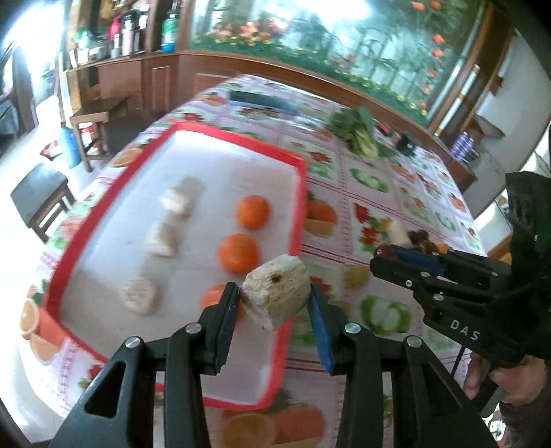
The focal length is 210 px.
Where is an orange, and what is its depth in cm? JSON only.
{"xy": [253, 209], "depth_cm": 19.9}
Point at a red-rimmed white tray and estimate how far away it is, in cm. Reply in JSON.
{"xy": [220, 167], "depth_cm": 26.0}
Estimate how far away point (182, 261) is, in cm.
17.7
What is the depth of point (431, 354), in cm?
5.2
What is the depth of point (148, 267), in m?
0.163
